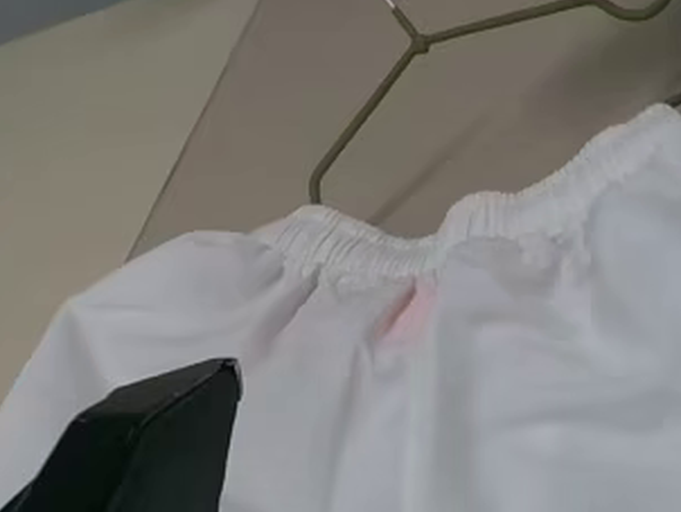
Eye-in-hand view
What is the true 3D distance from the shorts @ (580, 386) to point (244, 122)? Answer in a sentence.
That's roughly 34.7 centimeters.
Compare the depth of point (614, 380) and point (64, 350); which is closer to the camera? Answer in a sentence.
Point (614, 380) is closer.
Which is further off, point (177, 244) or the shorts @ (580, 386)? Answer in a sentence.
It would be point (177, 244).
